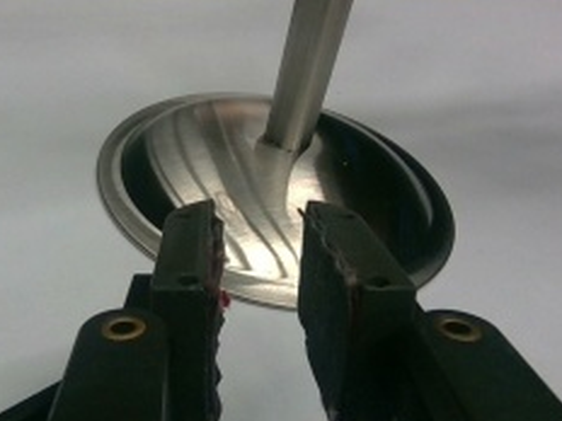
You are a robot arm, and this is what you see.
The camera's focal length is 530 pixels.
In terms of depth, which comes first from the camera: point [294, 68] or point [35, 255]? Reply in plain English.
I'd say point [35, 255].
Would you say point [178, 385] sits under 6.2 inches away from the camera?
yes
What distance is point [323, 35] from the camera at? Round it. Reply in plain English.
7 inches.
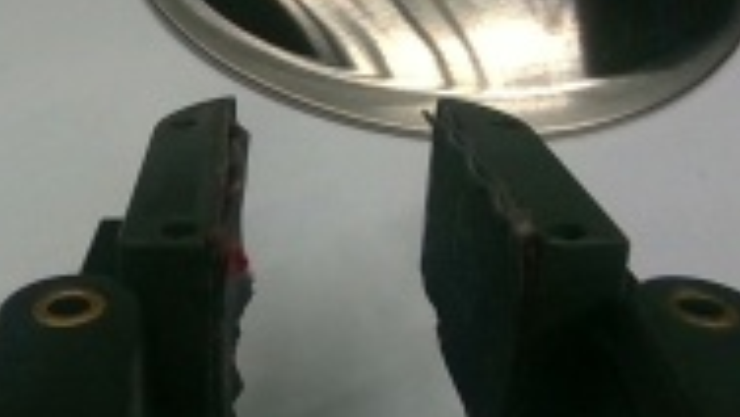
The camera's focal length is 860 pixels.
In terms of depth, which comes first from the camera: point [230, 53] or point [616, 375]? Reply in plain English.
I'd say point [616, 375].
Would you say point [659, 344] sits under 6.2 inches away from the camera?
yes
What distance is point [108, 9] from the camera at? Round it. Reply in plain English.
7 inches.
